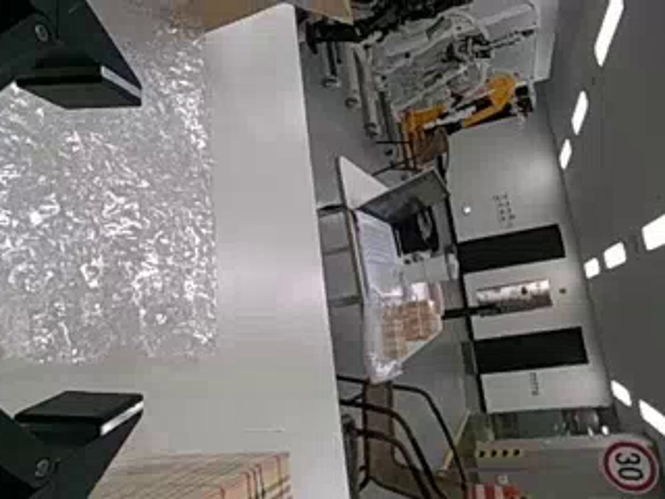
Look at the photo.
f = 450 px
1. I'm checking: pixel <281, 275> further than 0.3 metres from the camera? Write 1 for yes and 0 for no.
1
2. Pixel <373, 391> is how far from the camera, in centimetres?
Around 188.5 centimetres
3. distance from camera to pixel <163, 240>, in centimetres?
Around 31.7 centimetres
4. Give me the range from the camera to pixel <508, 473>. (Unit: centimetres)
Around 727.7 centimetres
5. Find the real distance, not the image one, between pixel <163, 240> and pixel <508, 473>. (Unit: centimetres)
Around 842.8 centimetres
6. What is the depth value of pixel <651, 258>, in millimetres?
Around 5251 millimetres
